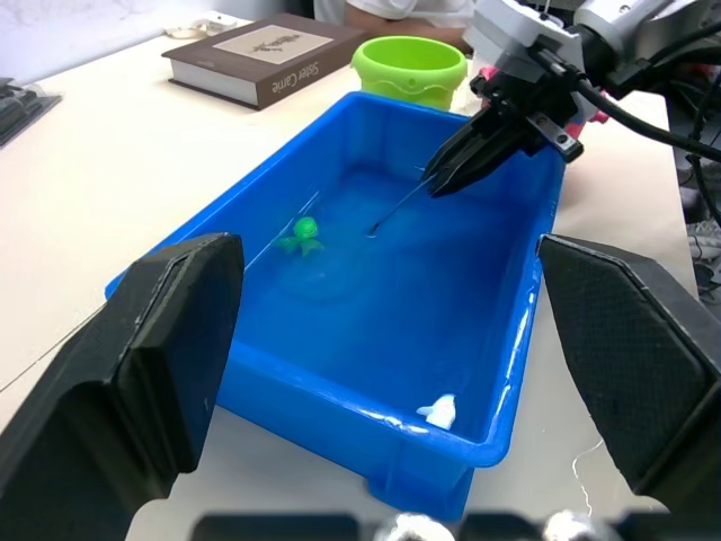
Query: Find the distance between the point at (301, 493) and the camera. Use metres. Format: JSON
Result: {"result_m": 0.211}
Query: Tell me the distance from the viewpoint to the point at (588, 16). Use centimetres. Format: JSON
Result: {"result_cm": 27.0}
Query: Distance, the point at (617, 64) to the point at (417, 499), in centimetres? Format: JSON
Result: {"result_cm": 28.3}
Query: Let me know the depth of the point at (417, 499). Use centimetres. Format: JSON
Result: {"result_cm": 20.2}
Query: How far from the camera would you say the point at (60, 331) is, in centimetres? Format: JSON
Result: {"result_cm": 27.8}
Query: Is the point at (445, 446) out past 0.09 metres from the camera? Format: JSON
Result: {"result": true}
